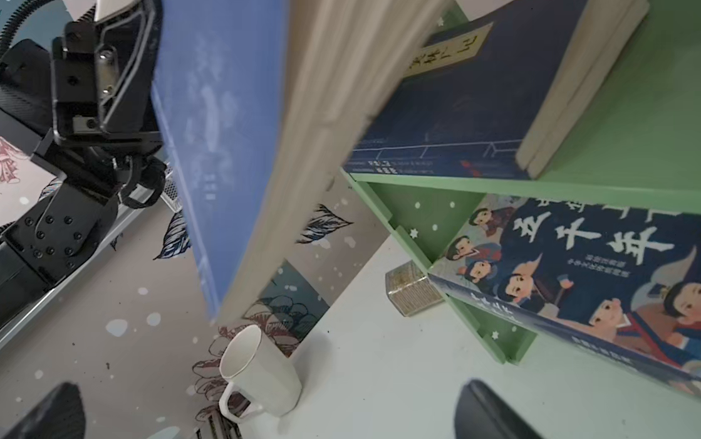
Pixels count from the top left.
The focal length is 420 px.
> What is the depth value of the surface at (x=148, y=50)?
0.188 meters
> Would the surface at (x=685, y=178) be more than 0.3 meters from the camera in this shot?
no
> how about the surface at (x=482, y=332), is it farther than 1 meter from the camera
no
